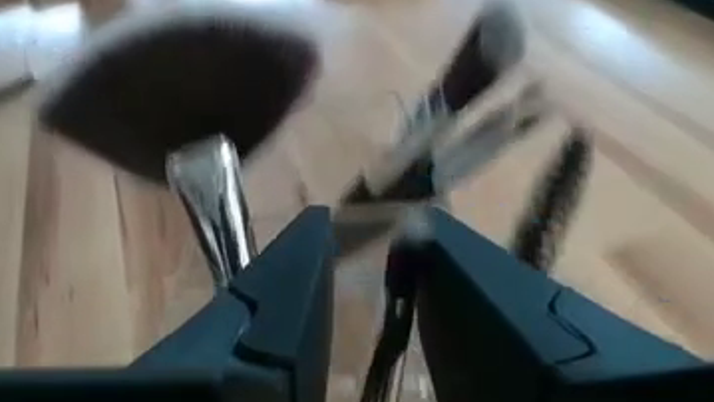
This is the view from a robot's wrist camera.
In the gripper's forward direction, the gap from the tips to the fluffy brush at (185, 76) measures 2.3 inches.
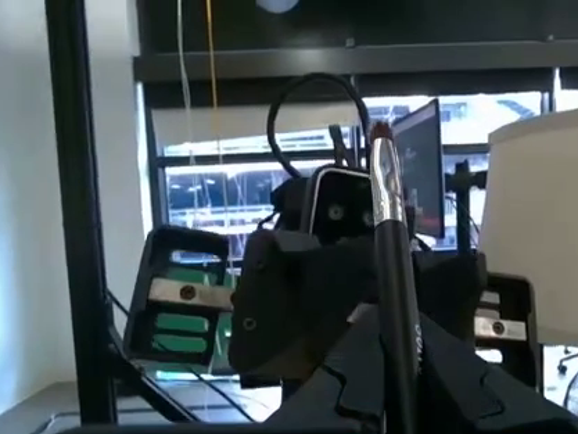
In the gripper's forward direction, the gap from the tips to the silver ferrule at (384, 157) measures 0.7 inches.
